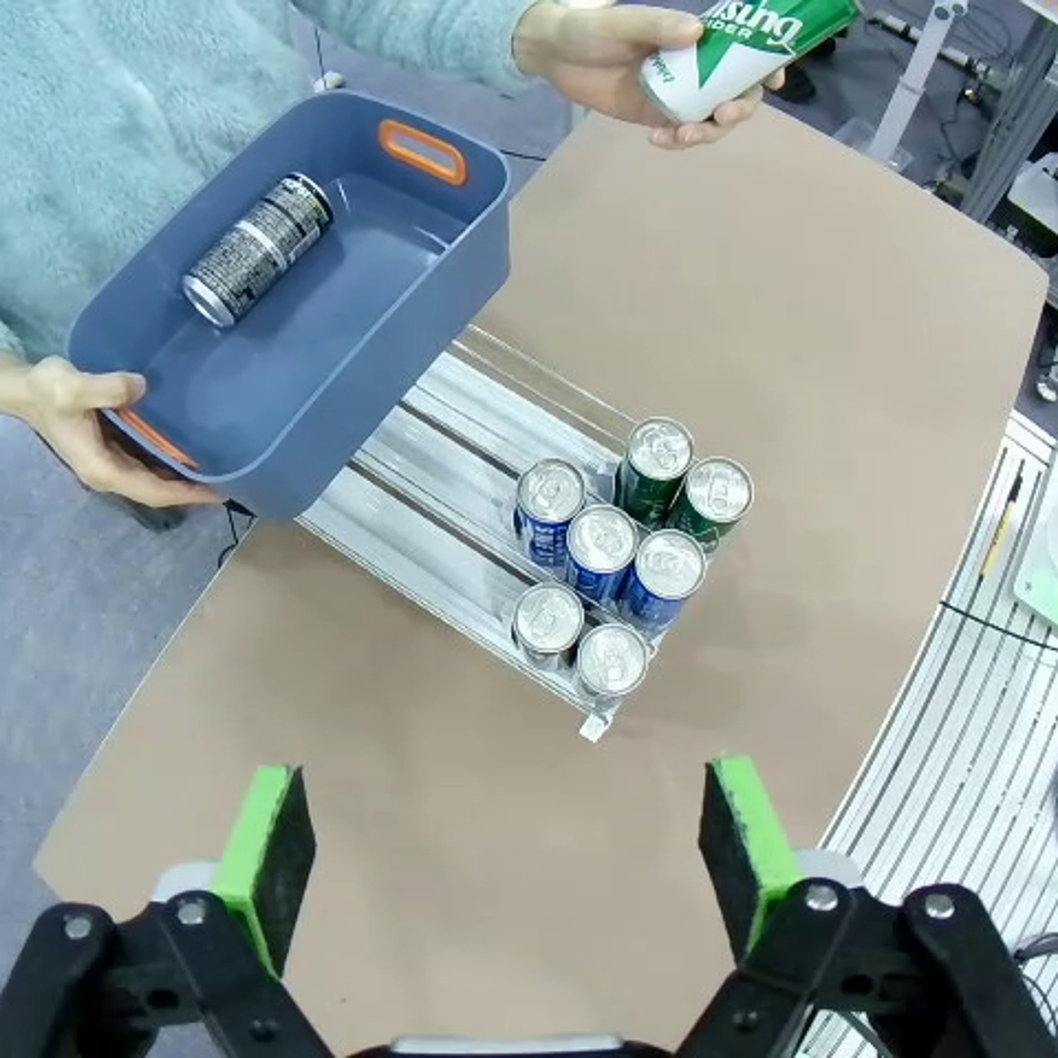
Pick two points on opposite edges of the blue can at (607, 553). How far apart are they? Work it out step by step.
Physical span ≈ 4.9 cm
Opposite edges: (567, 553), (635, 553)
Span in the image = 635 - 567 = 68 px
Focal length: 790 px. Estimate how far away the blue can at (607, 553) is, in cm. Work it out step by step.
Depth = focal length × physical span / span in the image = 790 × 4.9 / 68 = 56.9 cm
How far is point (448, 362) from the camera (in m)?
0.764
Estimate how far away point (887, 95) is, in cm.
205.9
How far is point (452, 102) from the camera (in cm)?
204.5
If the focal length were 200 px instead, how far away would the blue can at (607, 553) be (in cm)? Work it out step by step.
Depth = focal length × physical span / span in the image = 200 × 4.9 / 68 = 14.4 cm
